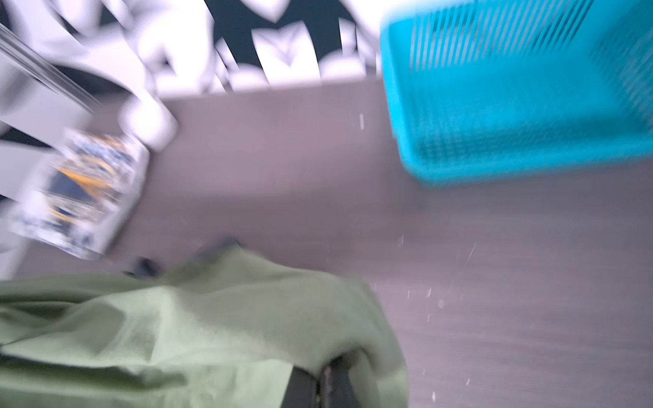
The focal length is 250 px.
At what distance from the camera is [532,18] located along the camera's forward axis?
14.99 inches

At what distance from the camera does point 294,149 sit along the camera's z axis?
1.562ft

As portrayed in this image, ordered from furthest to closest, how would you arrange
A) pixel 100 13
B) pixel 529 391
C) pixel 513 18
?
pixel 100 13, pixel 513 18, pixel 529 391

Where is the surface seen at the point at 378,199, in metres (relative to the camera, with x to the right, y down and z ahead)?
(0.083, -0.007, 0.400)

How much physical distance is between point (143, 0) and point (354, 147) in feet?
1.551

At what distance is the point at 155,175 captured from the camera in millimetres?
541

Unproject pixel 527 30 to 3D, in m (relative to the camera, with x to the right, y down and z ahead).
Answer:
(0.322, -0.261, 0.394)

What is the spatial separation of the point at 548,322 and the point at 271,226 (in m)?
0.396

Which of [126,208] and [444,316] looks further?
[126,208]

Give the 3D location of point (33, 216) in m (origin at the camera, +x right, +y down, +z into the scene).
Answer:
(-0.617, 0.025, 0.500)

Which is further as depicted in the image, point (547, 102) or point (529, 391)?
point (547, 102)

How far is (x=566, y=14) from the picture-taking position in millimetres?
374

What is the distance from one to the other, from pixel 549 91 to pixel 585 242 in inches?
9.17

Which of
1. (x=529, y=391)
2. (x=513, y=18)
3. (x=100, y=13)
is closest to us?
(x=529, y=391)

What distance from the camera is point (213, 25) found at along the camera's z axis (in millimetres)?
472

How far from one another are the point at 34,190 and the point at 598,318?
1.008 metres

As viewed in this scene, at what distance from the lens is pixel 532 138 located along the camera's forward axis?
14.88 inches

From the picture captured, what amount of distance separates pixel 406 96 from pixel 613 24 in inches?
11.75

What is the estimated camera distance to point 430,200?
381 millimetres

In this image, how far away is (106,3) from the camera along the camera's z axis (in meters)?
0.454

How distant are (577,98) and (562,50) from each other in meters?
0.087

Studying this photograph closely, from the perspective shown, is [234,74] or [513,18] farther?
[234,74]

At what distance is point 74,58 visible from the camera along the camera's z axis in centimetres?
55.9
